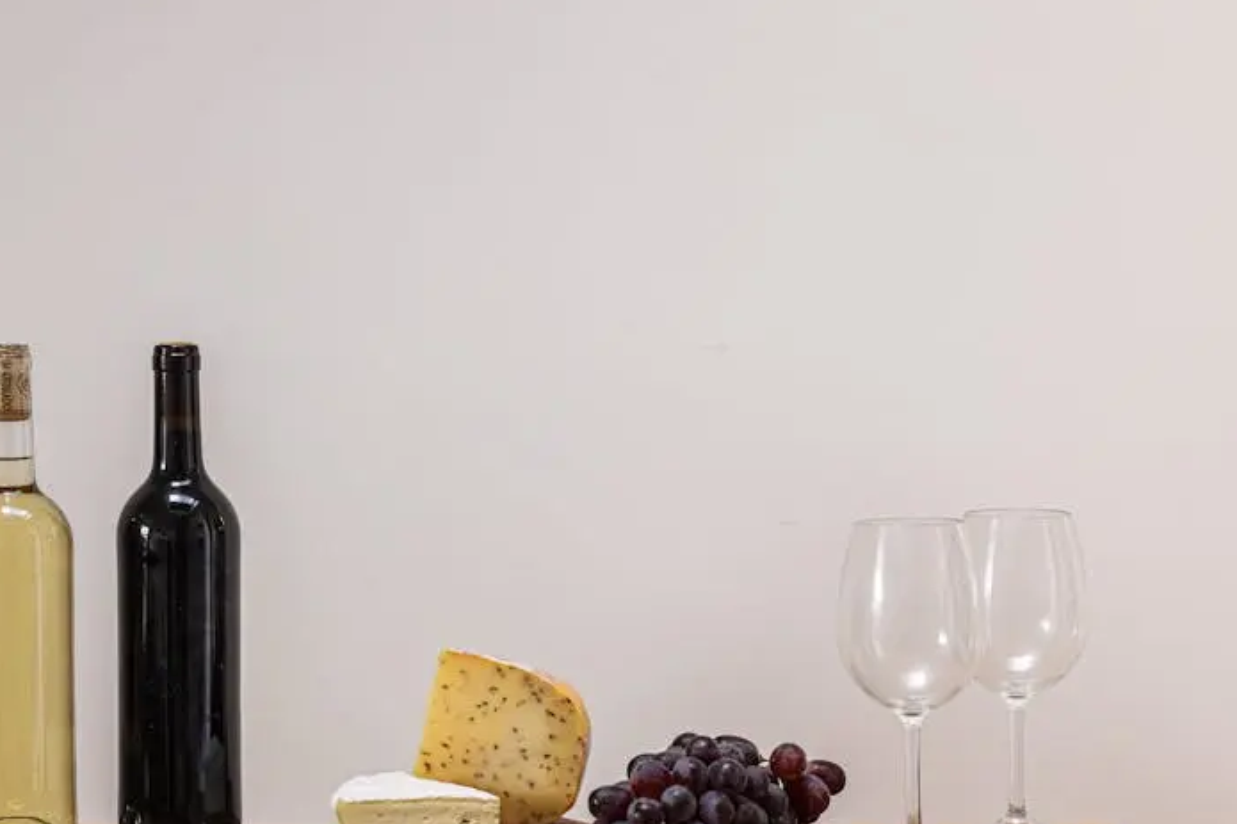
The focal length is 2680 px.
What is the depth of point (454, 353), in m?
1.857
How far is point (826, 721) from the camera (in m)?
1.844
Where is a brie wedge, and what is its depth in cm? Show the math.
Position in the image: (412, 817)
Endpoints: (335, 815), (497, 821)
Apparent size = sqrt((497 - 335)^2 + (821 - 815)^2) = 162 px
Actual size ≈ 9.5 cm
Depth = focal length * actual size / apparent size = 2680 * 9.5 / 162 = 157.2 cm
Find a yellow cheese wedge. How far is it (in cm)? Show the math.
Position in the image: (506, 737)
Endpoints: (435, 677), (577, 798)
Apparent size = sqrt((577 - 435)^2 + (798 - 677)^2) = 187 px
Actual size ≈ 11.4 cm
Depth = focal length * actual size / apparent size = 2680 * 11.4 / 187 = 163.4 cm
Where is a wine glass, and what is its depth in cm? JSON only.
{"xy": [906, 657], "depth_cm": 153.4}
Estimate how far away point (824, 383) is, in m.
1.851
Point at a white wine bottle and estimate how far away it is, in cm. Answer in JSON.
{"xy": [9, 641], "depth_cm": 160.1}
